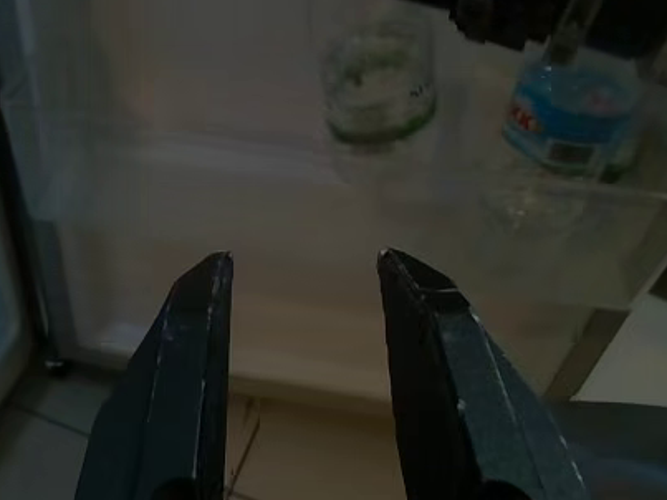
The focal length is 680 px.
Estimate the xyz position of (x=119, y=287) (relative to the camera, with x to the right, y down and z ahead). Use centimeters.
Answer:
(-21.4, 3.7, 66.4)

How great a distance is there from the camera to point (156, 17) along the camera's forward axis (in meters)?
0.45

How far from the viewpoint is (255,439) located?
0.75m

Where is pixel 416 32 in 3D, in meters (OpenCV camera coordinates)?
(0.038, -0.100, 0.309)

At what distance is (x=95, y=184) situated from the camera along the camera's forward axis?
0.50 metres

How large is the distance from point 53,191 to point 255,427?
0.38 metres

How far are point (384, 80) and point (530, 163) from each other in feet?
0.36

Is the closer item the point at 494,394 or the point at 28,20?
the point at 494,394

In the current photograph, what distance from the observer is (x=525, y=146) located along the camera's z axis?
0.38 metres

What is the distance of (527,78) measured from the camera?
0.36 m

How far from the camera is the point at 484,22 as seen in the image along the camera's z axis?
244 mm

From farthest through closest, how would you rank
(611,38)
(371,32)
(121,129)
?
(121,129), (371,32), (611,38)

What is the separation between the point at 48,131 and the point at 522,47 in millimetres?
337

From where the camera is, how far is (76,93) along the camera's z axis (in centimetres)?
45.5

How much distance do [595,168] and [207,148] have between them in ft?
0.88

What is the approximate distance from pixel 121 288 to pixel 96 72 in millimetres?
267

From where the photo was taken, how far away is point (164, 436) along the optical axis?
70mm

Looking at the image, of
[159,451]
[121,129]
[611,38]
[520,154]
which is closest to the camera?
[159,451]

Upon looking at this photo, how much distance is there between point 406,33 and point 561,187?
13.6 cm

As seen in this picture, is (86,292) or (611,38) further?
(86,292)

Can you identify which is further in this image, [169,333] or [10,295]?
[10,295]

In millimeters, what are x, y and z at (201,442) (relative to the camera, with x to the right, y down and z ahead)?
(-14, 20, 70)

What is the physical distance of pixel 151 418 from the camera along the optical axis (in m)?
0.07
